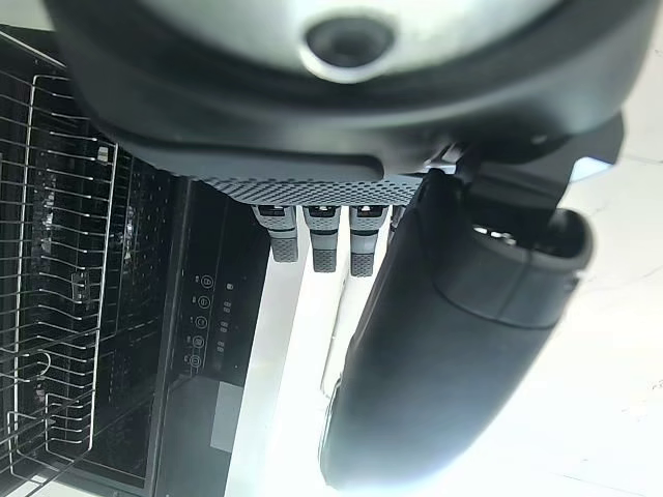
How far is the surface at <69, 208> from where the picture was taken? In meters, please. 0.375 meters from the camera.
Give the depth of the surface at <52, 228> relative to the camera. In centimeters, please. About 37.8 centimeters.
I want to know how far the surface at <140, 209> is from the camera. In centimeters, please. Depth: 36.7 centimeters.
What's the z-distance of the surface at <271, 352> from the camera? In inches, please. That's 12.8 inches.
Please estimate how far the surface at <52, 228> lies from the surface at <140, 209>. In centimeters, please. About 11.7 centimeters apart.
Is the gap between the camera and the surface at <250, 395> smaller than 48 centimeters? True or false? true
